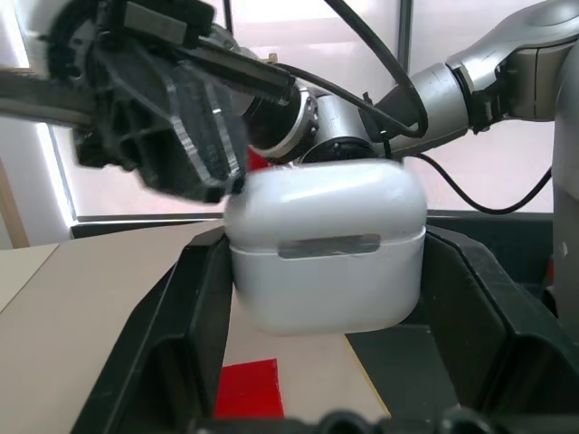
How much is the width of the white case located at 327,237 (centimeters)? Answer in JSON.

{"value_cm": 4.6}

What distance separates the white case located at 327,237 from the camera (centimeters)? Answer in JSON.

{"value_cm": 8.3}

